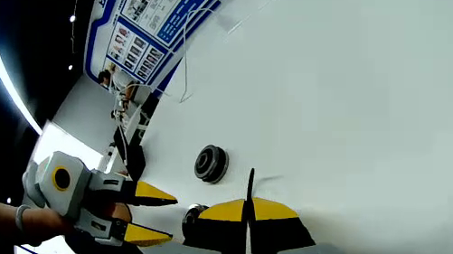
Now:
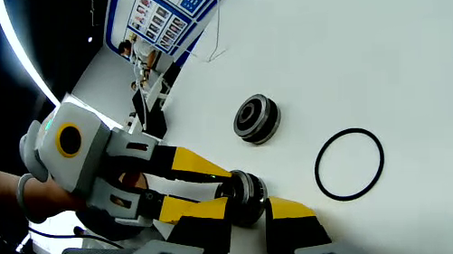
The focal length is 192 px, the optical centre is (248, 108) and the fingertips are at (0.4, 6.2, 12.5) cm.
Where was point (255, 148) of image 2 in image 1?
[211, 186]
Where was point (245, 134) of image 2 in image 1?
[202, 176]
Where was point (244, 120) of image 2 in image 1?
[201, 166]
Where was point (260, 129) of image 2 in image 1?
[212, 173]
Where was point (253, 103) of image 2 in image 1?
[207, 152]
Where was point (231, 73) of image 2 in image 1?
[197, 118]
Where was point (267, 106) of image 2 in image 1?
[216, 155]
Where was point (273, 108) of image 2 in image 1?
[222, 156]
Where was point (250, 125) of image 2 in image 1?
[205, 169]
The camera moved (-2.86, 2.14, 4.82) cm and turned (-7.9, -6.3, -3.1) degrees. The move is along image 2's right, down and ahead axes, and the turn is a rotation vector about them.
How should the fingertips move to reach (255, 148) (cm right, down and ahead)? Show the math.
Match in image 1: (211, 186)
Lens distortion: too large to triangulate
Depth by eye ~ 16.8 cm
Right of the camera = (x - centre x) * depth / focal length = (255 - 248) * 16.8 / 192 = 0.6 cm
Down from the camera = (y - centre y) * depth / focal length = (148 - 108) * 16.8 / 192 = 3.5 cm
From the fingertips = (right, down, depth) - fingertips = (0.6, 3.5, 16.8) - (0.4, 6.2, 12.5) = (0.2, -2.7, 4.3) cm
Would closing now pinch that exact spot? no
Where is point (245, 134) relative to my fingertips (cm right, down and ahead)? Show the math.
Match in image 1: (202, 176)
Lens distortion: too large to triangulate
Depth by eye ~ 15.7 cm
Right of the camera = (x - centre x) * depth / focal length = (245 - 248) * 15.7 / 192 = -0.2 cm
Down from the camera = (y - centre y) * depth / focal length = (134 - 108) * 15.7 / 192 = 2.1 cm
From the fingertips = (right, down, depth) - fingertips = (-0.2, 2.1, 15.7) - (0.4, 6.2, 12.5) = (-0.6, -4.1, 3.2) cm
Would closing now pinch that exact spot? no
